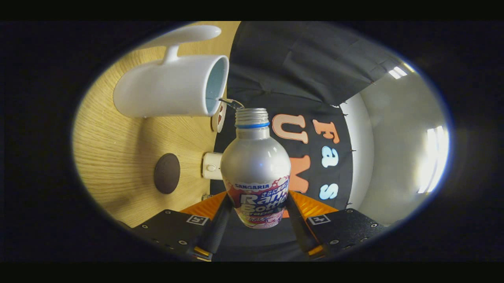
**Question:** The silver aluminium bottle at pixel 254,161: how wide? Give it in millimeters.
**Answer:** 59 mm

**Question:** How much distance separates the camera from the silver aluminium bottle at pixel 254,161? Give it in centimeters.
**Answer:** 9.4 cm

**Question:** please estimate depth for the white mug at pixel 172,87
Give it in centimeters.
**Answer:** 8.5 cm

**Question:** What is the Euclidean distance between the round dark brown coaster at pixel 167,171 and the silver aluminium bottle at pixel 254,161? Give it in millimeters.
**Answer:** 188 mm

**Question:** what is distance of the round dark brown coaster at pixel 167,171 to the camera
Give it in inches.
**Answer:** 7.4 in

